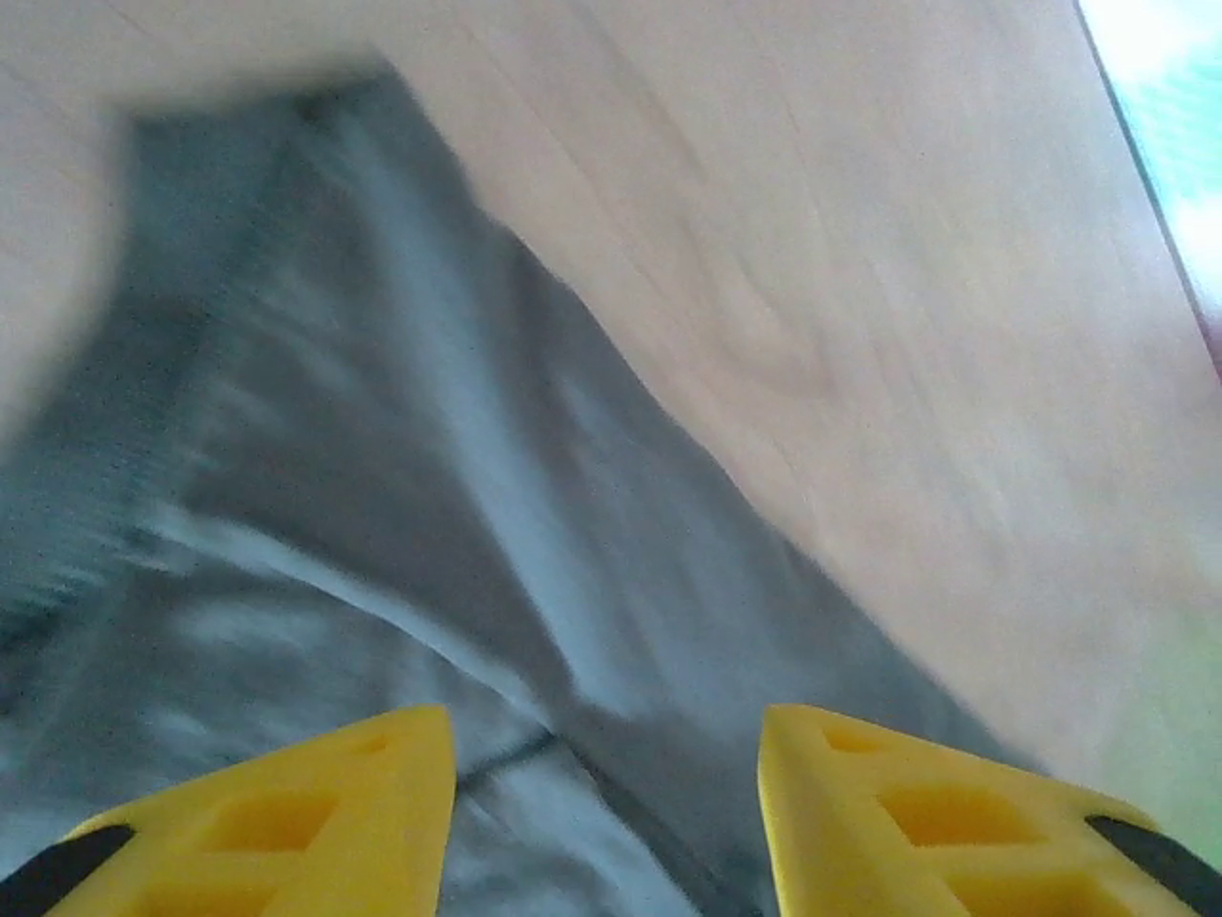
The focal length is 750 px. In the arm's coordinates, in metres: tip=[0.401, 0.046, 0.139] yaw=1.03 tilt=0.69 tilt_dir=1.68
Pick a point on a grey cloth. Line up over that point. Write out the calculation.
Grey cloth: at (382, 478)
Going straight down, the gripper lands at: (362, 584)
Offset right in the picture ≈ 0.007 m
Offset up in the picture ≈ 0.025 m
Picture right, in the arm's axes = (cos(yaw), sin(yaw)) = (cos(1.03), sin(1.03)) = (0.515, 0.857)
Picture up, in the arm's axes = (-sin(yaw), cos(yaw)) = (-0.857, 0.515)
Move = offset right × picture right + offset up × picture up = 0.007 × (0.515, 0.857) + 0.025 × (-0.857, 0.515) = (-0.018, 0.019) m
New position = tip + move = (0.401, 0.046) + (-0.018, 0.019) = (0.383, 0.065) m
Distance to move = √((-0.018)² + 0.019²) = 0.026 m
Lined up before the move (within 0.02 m)? 0.026 ≥ 0.02, so no
